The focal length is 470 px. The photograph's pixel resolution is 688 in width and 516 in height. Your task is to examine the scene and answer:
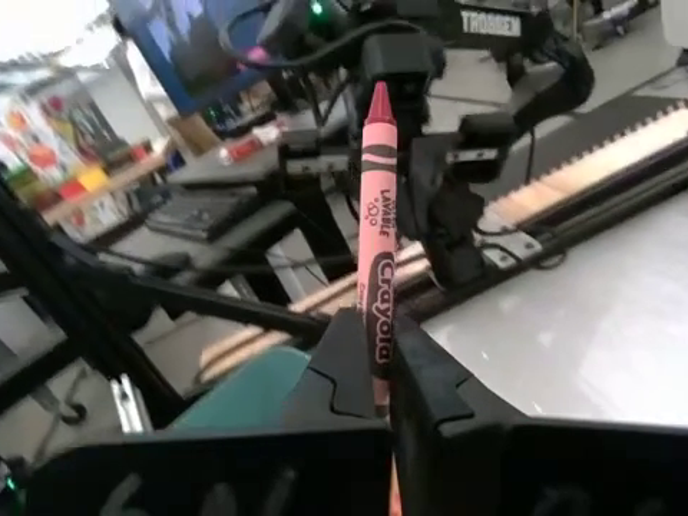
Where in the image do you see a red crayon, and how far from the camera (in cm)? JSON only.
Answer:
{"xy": [374, 228], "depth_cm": 10.0}

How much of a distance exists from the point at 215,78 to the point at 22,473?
816mm

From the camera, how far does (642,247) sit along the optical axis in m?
0.478

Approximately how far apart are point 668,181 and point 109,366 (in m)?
0.626

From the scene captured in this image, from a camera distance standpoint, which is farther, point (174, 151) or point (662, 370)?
point (174, 151)

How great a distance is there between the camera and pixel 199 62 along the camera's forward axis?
1007 mm

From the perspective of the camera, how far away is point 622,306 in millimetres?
421

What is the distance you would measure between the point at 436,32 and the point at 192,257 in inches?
22.21

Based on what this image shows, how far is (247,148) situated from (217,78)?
16.6 centimetres

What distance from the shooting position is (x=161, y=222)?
40.99 inches

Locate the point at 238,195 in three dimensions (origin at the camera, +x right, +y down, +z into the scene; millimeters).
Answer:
(-212, -125, 926)

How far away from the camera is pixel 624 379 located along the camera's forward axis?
0.361 meters

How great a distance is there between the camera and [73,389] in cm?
245.4

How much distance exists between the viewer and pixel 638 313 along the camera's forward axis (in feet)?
1.339

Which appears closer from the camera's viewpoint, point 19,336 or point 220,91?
point 220,91

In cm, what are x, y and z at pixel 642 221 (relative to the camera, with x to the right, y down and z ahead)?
(32.6, -4.0, 51.2)

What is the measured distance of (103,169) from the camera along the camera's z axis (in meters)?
2.021

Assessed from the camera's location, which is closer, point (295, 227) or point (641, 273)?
point (641, 273)
